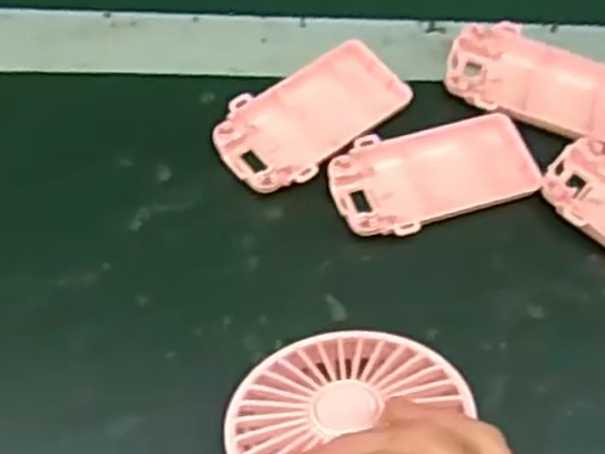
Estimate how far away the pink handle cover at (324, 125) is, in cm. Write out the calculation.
Edge pixels: (231, 171), (379, 58)
True span ~ 9.1 cm
Apparent span = sqrt((379 - 231)**2 + (171 - 58)**2) = 186 px
Focal length ~ 850 px
Depth = focal length * true span / apparent span = 850 * 9.1 / 186 = 41.6 cm
